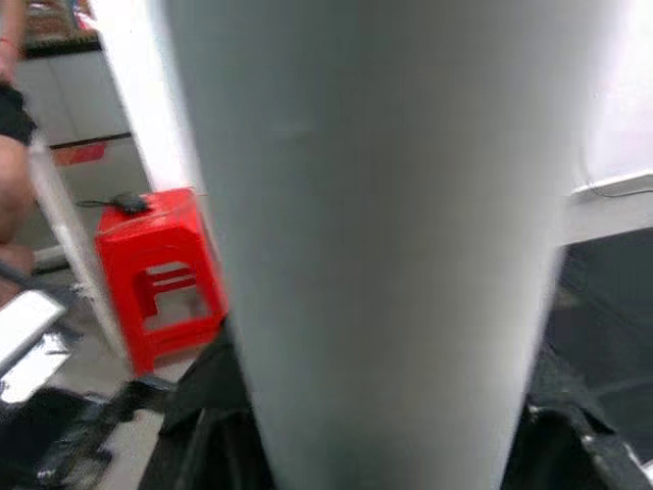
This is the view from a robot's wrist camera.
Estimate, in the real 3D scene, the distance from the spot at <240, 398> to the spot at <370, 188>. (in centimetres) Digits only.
3.8
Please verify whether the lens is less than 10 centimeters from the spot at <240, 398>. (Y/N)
Y
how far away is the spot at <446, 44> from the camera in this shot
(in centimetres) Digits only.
3.5
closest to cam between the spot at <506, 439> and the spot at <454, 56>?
spot at <454, 56>
